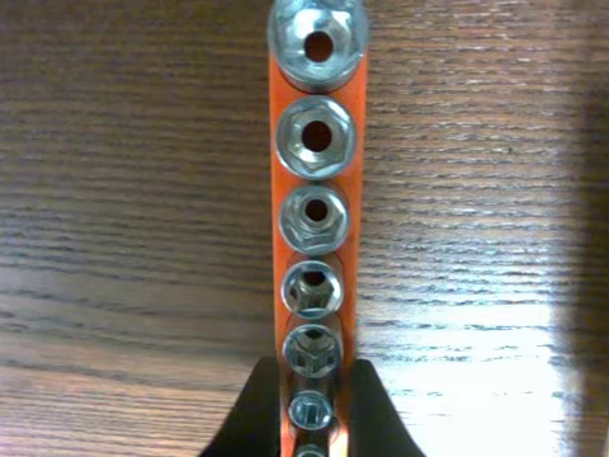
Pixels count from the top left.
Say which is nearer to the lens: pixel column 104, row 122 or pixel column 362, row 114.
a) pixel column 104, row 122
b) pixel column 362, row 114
b)
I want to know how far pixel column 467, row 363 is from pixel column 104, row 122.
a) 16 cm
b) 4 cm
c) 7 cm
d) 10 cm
d)
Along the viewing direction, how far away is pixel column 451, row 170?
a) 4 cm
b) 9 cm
b)
